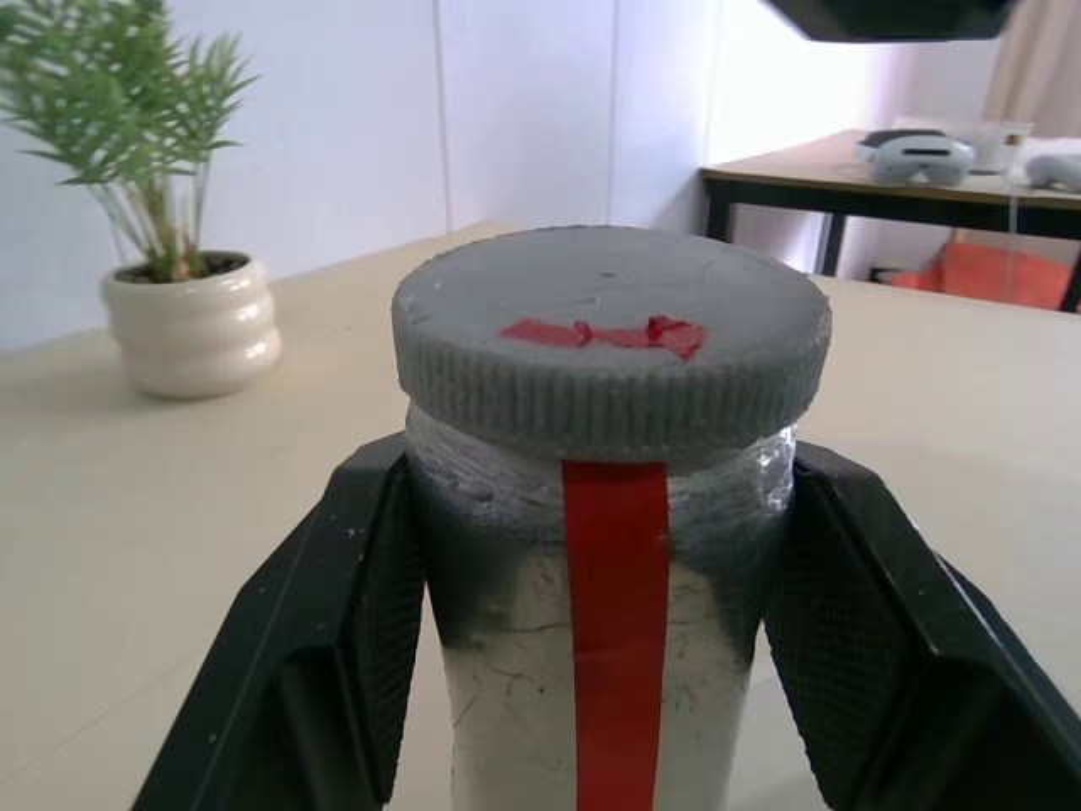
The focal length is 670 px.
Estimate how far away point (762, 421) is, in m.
0.063
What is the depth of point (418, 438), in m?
0.076
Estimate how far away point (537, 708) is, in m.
0.076
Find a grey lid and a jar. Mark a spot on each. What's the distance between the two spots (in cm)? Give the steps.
Grey lid: pixel (612, 338), depth: about 6.4 cm
Jar: pixel (593, 676), depth: about 7.2 cm
Gap across the image: about 3.6 cm
Depth gap = 7.2 - 6.4 = 0.8 cm
Straight-line distance = sqrt(gap across the image^2 + depth gap^2) = sqrt(3.6^2 + 0.8^2) = 3.7 cm
